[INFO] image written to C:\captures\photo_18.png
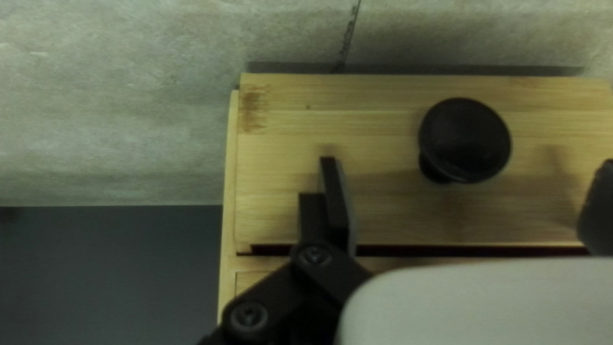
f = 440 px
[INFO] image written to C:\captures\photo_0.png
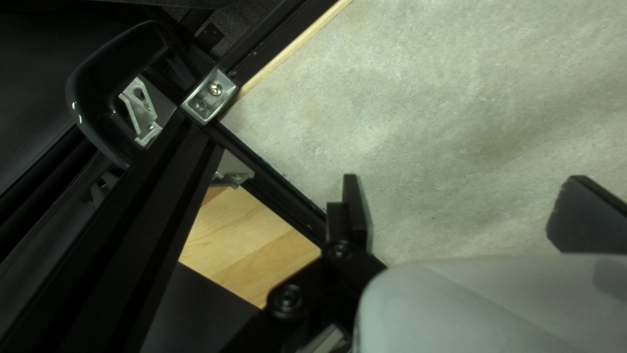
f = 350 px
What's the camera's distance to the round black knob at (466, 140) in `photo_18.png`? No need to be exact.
16 cm

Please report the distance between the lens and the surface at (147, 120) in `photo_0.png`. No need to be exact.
21 cm

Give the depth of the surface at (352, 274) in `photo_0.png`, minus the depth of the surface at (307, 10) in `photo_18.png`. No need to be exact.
-6 cm

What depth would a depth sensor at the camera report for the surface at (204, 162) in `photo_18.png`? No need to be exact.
31 cm

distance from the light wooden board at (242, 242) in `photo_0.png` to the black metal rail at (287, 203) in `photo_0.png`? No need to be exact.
8 cm

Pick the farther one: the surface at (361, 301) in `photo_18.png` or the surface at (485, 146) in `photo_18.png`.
the surface at (485, 146) in `photo_18.png`

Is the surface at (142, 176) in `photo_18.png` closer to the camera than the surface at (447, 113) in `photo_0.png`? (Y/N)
N

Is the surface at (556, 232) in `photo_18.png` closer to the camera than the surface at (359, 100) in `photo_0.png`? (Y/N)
Y

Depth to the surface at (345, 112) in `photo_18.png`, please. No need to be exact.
17 cm

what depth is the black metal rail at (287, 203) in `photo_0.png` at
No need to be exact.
28 cm

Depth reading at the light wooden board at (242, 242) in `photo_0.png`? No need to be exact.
33 cm

